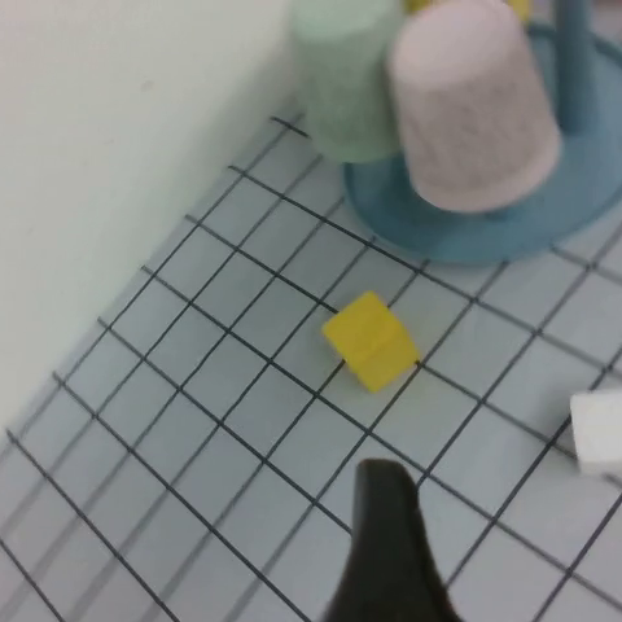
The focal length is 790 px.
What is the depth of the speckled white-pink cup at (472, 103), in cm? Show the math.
True size ≈ 7.3 cm
Opposite edges: (396, 123), (543, 85)
Size in pixels = √((543 − 396)² + (123 − 85)²) = 152 px
Depth = focal length × true size ÷ size in pixels = 790 × 7.3 ÷ 152 = 37.9 cm
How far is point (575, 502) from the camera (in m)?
0.403
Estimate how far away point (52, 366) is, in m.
0.609
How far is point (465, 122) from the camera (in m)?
0.381
